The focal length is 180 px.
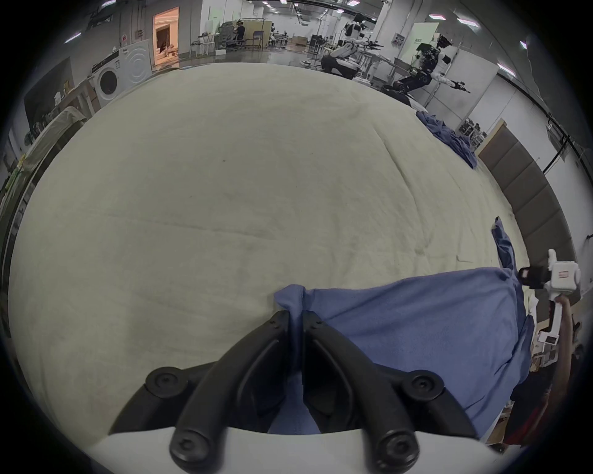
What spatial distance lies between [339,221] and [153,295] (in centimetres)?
15.1

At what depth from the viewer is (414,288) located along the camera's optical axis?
0.13 m

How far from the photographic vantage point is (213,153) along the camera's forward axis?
0.15 m

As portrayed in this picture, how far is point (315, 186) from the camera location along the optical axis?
15.4cm

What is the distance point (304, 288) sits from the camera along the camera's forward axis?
11.0 cm

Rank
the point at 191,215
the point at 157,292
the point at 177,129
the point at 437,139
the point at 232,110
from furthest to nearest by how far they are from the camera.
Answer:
the point at 437,139
the point at 232,110
the point at 177,129
the point at 191,215
the point at 157,292

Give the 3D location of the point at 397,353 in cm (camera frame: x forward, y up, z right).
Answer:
(10.1, -8.9, 7.7)

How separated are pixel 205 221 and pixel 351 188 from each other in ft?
0.44

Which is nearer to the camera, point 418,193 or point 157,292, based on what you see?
point 157,292

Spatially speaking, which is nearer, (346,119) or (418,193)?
(418,193)

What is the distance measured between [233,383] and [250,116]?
269mm

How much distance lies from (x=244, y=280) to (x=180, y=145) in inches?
6.77

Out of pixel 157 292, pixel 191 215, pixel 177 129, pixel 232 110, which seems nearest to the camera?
pixel 157 292

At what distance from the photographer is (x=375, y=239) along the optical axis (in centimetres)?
14.0

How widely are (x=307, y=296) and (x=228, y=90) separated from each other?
383 mm

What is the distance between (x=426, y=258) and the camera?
0.470 feet

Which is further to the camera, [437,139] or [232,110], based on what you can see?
[437,139]

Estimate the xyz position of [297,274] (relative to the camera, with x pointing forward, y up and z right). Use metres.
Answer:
(0.114, -0.024, 0.001)

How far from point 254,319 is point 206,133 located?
8.06 inches

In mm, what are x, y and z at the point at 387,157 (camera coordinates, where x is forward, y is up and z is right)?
(214, 117, 131)

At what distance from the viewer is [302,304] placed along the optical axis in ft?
0.35

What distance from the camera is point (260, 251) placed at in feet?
0.38

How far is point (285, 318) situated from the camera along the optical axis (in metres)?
0.09
